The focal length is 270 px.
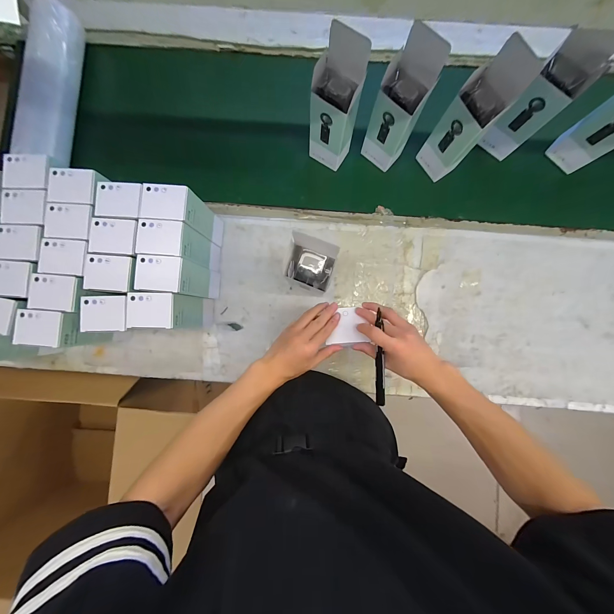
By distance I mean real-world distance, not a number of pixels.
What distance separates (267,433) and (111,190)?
492 millimetres

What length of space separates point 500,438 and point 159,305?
54.1 centimetres

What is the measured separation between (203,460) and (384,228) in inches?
23.54

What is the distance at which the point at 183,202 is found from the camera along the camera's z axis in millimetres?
468

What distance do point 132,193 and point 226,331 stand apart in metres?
0.34

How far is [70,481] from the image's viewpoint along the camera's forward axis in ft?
3.40

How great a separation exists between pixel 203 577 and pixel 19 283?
55.6 cm

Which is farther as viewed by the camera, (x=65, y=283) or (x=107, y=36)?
(x=107, y=36)

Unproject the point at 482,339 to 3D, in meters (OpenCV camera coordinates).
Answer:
(0.421, 0.078, 0.645)

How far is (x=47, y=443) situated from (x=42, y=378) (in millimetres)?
334

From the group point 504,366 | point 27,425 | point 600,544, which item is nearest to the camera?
point 600,544

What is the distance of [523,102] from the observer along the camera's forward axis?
1.808ft

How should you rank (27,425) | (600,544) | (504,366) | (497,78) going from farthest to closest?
(27,425) > (504,366) > (497,78) > (600,544)

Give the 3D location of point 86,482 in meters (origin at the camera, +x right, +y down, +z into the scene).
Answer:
(-0.884, 0.703, 1.080)

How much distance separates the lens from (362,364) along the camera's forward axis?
0.64m

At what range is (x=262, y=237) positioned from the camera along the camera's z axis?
0.66m

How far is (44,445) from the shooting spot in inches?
36.65

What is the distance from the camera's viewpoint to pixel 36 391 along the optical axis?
77.5cm

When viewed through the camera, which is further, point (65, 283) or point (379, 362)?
point (65, 283)

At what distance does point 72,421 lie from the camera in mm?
1020

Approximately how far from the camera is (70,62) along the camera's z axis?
648 mm

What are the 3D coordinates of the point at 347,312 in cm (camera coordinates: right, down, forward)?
(7.0, 1.0, 46.1)
